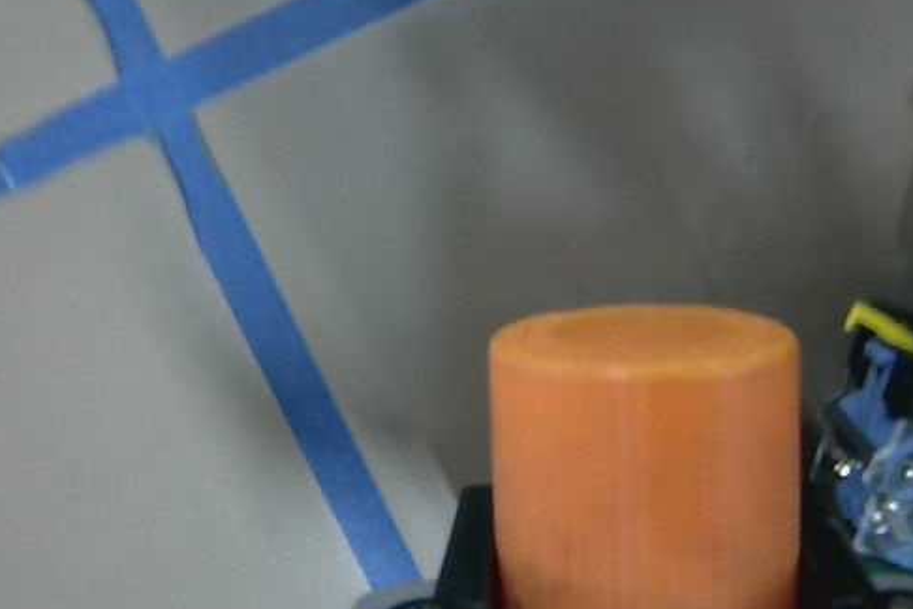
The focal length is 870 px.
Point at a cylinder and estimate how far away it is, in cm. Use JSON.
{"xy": [647, 420], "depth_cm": 11.7}
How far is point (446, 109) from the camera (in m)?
0.181
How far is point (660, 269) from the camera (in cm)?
18.6
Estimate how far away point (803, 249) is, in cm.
18.6
